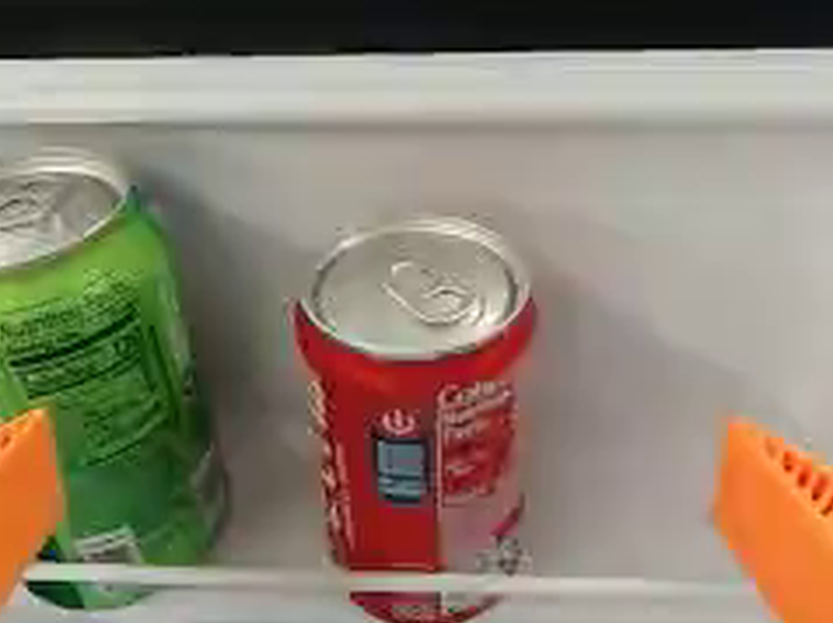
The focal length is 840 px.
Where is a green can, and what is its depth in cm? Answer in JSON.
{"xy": [33, 285], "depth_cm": 18.0}
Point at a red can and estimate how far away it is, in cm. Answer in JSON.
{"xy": [414, 320], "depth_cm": 18.6}
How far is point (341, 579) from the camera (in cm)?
21.4
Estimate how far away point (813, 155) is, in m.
0.20
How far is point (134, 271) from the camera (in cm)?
19.4
